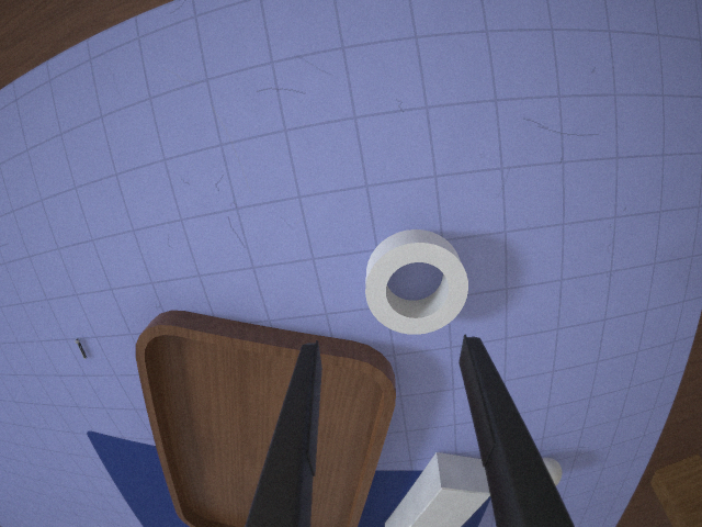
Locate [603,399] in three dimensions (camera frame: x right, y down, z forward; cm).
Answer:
(18.9, 10.2, 25.5)

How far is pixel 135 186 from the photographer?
8.21 inches

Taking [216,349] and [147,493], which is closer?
[216,349]

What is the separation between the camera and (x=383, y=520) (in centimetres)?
32.5

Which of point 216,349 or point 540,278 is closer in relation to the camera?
point 540,278

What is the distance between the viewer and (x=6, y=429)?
1.087ft

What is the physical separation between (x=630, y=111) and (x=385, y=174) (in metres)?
0.141

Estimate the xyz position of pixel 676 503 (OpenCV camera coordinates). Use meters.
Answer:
(1.349, 1.010, 1.115)

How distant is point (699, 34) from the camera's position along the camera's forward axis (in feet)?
0.489

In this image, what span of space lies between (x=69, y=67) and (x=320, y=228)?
7.07 inches

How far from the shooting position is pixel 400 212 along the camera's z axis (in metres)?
0.208

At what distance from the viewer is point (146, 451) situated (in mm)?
305

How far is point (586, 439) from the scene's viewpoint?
0.899 ft

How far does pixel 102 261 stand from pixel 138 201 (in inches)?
2.11

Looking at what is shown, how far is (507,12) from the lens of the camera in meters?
0.162

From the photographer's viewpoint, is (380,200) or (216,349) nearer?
(380,200)

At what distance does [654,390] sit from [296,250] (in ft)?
0.959
